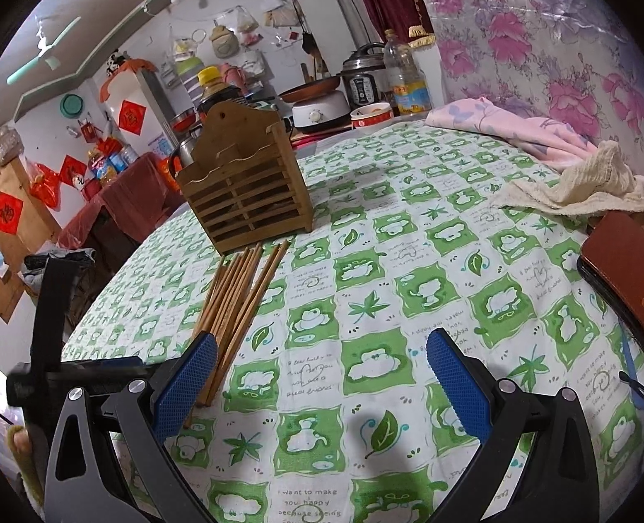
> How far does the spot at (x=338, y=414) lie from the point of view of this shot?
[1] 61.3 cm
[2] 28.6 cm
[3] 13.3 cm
[3]
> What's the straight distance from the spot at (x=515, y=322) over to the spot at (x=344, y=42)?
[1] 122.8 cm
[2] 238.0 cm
[2]
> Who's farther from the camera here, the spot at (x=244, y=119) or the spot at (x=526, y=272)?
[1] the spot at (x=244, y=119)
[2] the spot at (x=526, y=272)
[1]
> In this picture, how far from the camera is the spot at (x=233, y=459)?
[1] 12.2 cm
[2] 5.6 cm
[1]
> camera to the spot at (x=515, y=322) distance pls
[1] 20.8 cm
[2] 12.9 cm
[2]
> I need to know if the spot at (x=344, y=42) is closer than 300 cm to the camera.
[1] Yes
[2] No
[1]
